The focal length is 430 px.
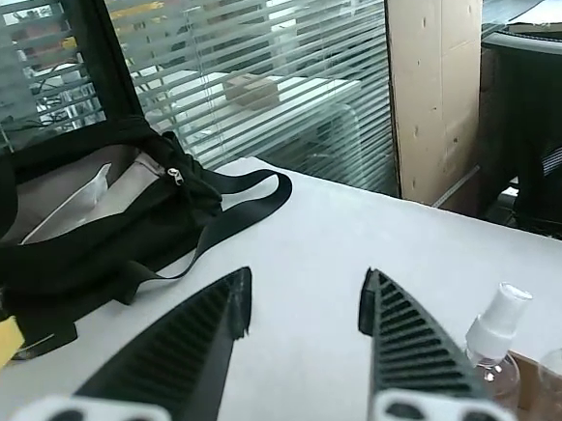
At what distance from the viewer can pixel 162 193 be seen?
0.560m

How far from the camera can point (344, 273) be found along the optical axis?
527mm

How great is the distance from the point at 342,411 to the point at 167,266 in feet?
1.007

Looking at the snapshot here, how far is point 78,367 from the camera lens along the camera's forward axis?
0.471m

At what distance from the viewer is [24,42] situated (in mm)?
635

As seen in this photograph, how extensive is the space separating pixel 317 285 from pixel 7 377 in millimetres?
357

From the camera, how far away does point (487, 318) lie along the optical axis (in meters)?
0.258

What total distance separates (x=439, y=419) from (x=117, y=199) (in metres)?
0.513

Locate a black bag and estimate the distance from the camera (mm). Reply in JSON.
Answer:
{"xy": [80, 210], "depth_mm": 517}

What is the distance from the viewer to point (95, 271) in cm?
52.5

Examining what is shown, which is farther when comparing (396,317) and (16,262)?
(16,262)

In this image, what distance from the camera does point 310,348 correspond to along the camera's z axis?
0.439 m

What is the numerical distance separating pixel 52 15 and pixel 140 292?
433mm

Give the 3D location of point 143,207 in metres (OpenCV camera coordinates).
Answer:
(-0.170, -0.004, 0.541)

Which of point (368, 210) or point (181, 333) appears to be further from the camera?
point (368, 210)

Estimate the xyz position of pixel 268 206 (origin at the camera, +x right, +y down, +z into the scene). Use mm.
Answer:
(-20, -7, 677)

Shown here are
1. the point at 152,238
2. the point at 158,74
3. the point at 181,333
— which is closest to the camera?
the point at 181,333

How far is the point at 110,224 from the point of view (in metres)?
0.517
